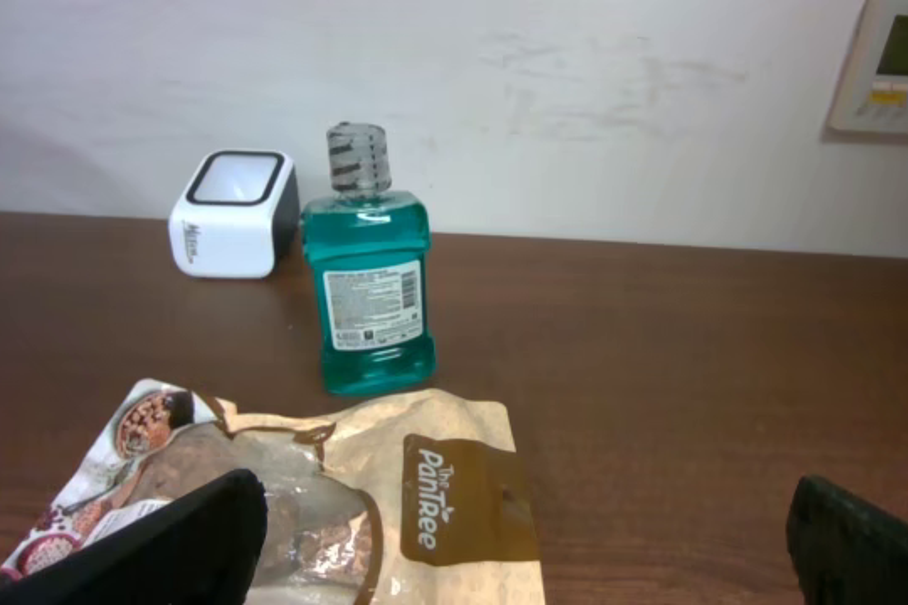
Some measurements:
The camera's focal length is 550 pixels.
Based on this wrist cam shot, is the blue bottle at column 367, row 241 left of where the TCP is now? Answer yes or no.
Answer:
yes
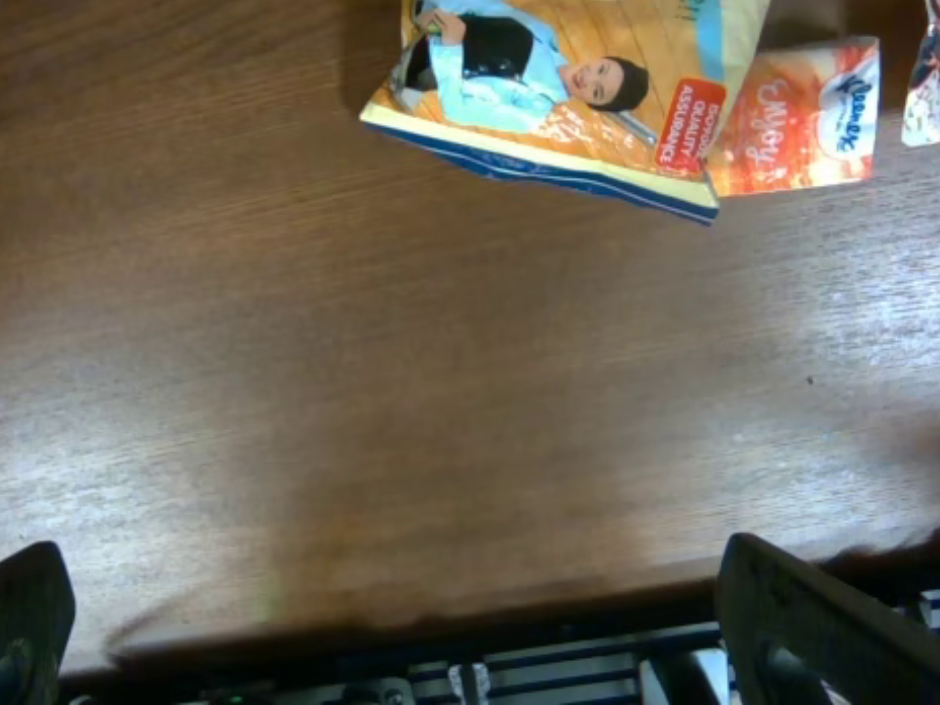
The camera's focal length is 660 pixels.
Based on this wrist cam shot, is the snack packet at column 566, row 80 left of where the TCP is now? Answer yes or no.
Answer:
no
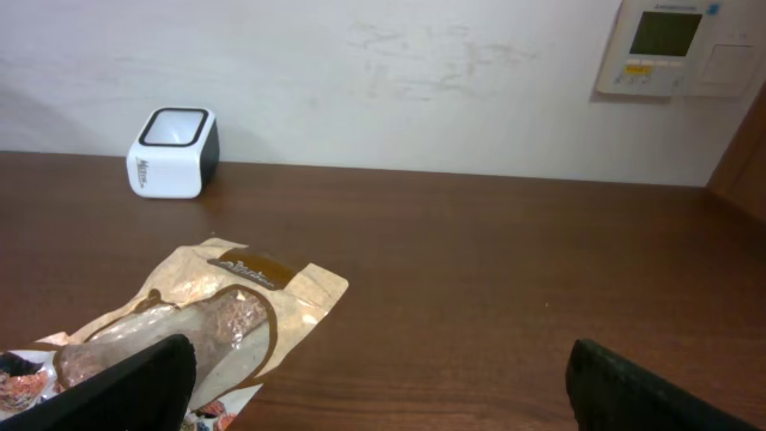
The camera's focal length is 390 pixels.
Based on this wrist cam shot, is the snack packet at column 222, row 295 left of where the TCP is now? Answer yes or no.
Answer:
yes
